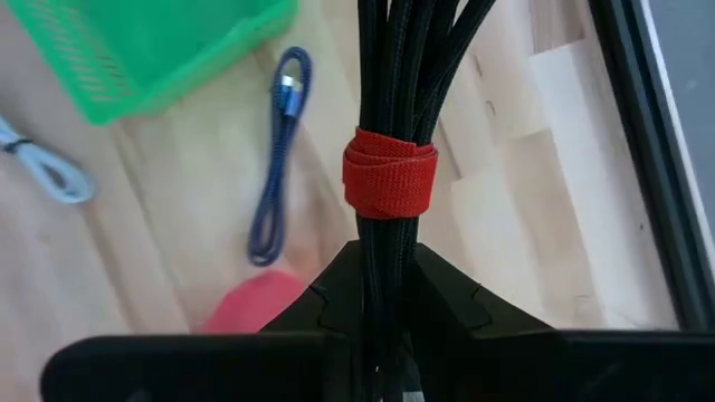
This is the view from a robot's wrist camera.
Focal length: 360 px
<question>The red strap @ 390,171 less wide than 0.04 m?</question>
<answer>yes</answer>
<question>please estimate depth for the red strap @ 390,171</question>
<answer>approx. 8.0 cm</answer>
